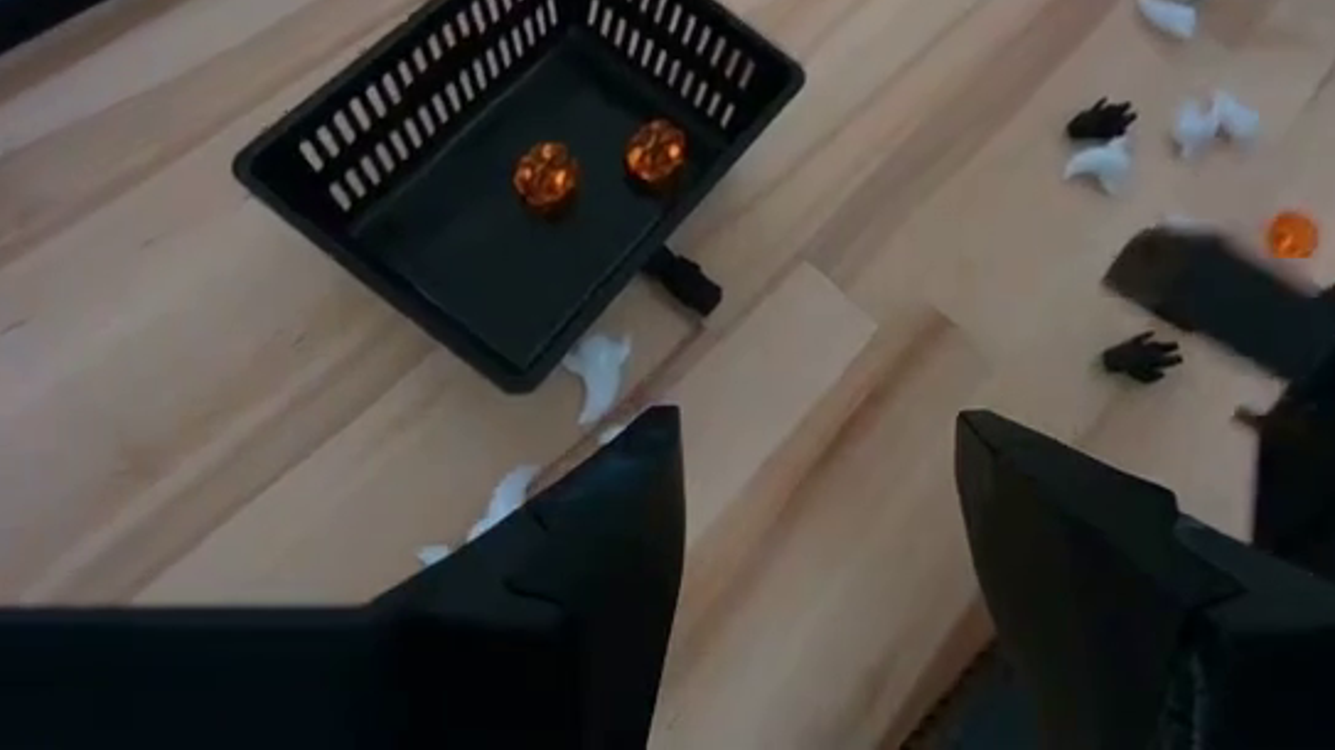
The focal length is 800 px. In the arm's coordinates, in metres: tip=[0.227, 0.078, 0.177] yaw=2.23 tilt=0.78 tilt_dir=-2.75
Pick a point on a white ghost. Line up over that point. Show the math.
White ghost: at (596, 360)
Spot straight below the gripper: (665, 569)
Error right in the picture ~ -0.030 m
Error up in the picture ~ 0.071 m
Picture right, in the arm's axes = (cos(yaw), sin(yaw)) = (cos(2.23), sin(2.23)) = (-0.612, 0.790)
Picture up, in the arm's axes = (-sin(yaw), cos(yaw)) = (-0.790, -0.612)
Move = error right * picture right + error up * picture up = -0.030 * (-0.612, 0.790) + 0.071 * (-0.790, -0.612) = (-0.038, -0.067) m
Goal = tip + move = (0.227, 0.078) + (-0.038, -0.067) = (0.189, 0.011) m
Length of the move = sqrt((-0.038)**2 + (-0.067)**2) = 0.077 m
Lined up to begin with (within 0.02 m)? 0.077 >= 0.02, so no
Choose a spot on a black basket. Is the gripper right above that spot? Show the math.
Black basket: at (574, 45)
Spot straight below the gripper: (665, 569)
Error right in the picture ~ -0.050 m
Error up in the picture ~ 0.206 m
Picture right, in the arm's axes = (cos(yaw), sin(yaw)) = (cos(2.23), sin(2.23)) = (-0.612, 0.790)
Picture up, in the arm's axes = (-sin(yaw), cos(yaw)) = (-0.790, -0.612)
Move = error right * picture right + error up * picture up = -0.050 * (-0.612, 0.790) + 0.206 * (-0.790, -0.612) = (-0.132, -0.166) m
Goal = tip + move = (0.227, 0.078) + (-0.132, -0.166) = (0.095, -0.088) m
Length of the move = sqrt((-0.132)**2 + (-0.166)**2) = 0.212 m
Lined up (within 0.02 m)? 0.212 >= 0.02, so no
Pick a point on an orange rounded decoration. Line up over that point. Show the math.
Orange rounded decoration: at (547, 175)
Spot straight below the gripper: (665, 569)
Error right in the picture ~ -0.054 m
Error up in the picture ~ 0.138 m
Picture right, in the arm's axes = (cos(yaw), sin(yaw)) = (cos(2.23), sin(2.23)) = (-0.612, 0.790)
Picture up, in the arm's axes = (-sin(yaw), cos(yaw)) = (-0.790, -0.612)
Move = error right * picture right + error up * picture up = -0.054 * (-0.612, 0.790) + 0.138 * (-0.790, -0.612) = (-0.076, -0.127) m
Goal = tip + move = (0.227, 0.078) + (-0.076, -0.127) = (0.151, -0.049) m
Length of the move = sqrt((-0.076)**2 + (-0.127)**2) = 0.148 m
Lined up to begin with (within 0.02 m)? 0.148 >= 0.02, so no
